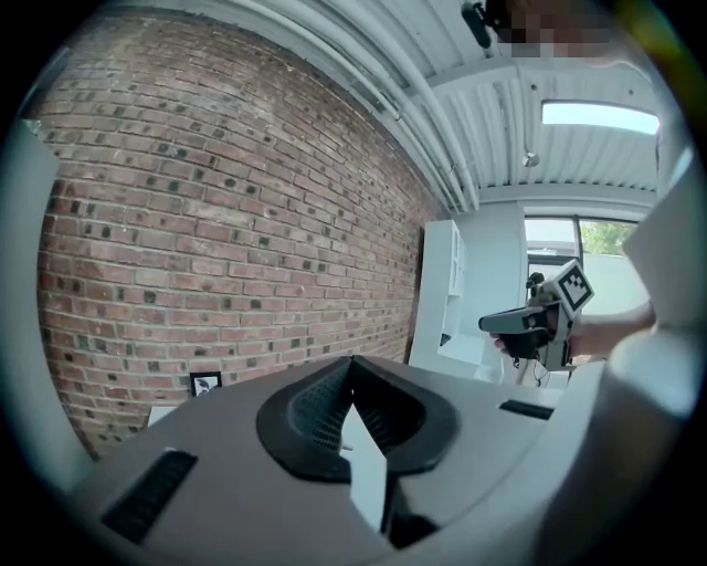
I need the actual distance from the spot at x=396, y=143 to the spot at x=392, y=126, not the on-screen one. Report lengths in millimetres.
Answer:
around 143mm
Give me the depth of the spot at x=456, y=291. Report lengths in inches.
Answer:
around 58.3in
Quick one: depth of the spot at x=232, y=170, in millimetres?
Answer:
around 445mm
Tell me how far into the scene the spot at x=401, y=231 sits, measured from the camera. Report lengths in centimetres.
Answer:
around 123.2cm
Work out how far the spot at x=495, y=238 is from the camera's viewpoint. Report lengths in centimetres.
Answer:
around 183.7cm
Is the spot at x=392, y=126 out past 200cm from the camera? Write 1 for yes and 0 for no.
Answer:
0
